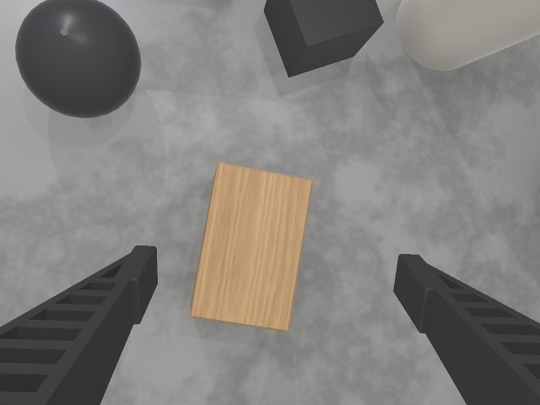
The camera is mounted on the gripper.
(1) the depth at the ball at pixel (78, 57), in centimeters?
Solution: 19.2 centimeters.
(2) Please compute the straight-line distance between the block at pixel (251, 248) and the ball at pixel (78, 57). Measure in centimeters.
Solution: 11.8 centimeters.
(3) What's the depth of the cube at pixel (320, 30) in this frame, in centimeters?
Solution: 22.6 centimeters.
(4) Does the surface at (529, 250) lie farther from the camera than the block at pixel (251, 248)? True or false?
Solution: True.
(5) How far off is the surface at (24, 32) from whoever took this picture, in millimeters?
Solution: 193 millimeters.
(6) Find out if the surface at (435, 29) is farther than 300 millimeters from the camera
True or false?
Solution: False.
